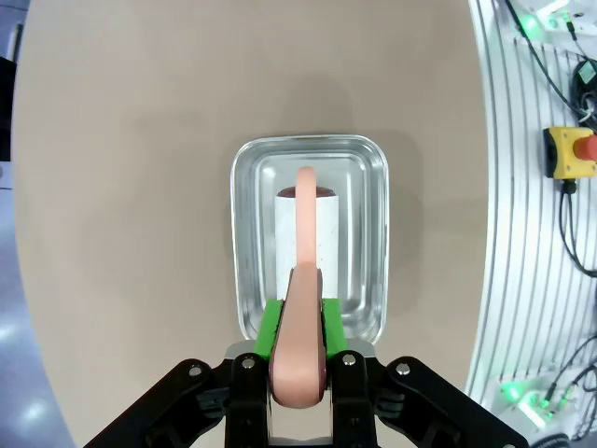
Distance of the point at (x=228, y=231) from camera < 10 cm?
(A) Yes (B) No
B
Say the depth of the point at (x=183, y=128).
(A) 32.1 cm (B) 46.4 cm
A
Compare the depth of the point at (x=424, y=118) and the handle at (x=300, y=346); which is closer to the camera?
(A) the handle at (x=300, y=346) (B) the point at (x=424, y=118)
A
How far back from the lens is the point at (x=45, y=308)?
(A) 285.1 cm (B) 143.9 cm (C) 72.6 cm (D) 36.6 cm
D
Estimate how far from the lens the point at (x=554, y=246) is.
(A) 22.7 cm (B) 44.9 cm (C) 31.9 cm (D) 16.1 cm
B
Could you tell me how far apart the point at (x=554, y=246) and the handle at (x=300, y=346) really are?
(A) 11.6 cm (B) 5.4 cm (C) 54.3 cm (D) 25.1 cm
C
